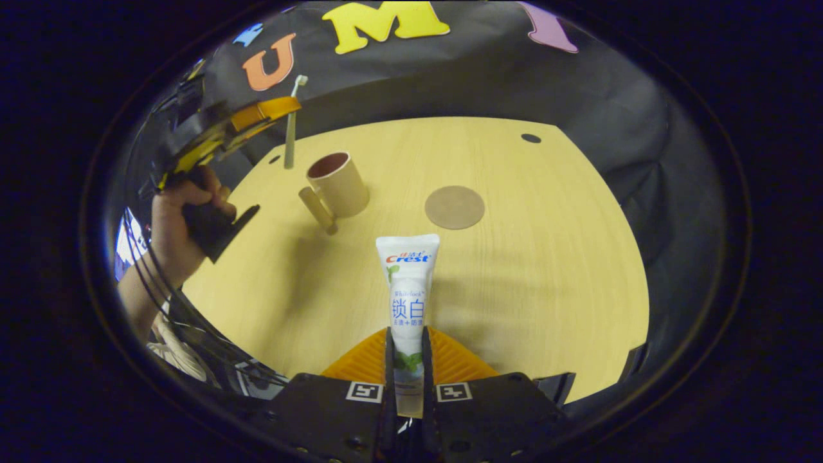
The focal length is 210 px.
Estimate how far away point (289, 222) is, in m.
0.34
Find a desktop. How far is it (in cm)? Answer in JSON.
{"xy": [546, 256], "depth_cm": 22.9}
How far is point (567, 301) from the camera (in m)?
0.19
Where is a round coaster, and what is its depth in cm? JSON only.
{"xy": [455, 207], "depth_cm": 29.8}
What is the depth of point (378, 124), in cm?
54.0
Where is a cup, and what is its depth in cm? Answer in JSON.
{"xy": [337, 182], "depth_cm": 26.2}
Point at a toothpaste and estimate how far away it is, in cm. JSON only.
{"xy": [407, 276], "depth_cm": 12.7}
